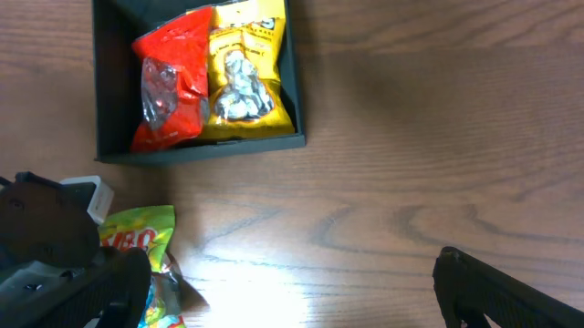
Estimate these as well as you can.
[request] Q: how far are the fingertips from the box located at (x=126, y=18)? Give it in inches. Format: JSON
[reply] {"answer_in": 14.6}
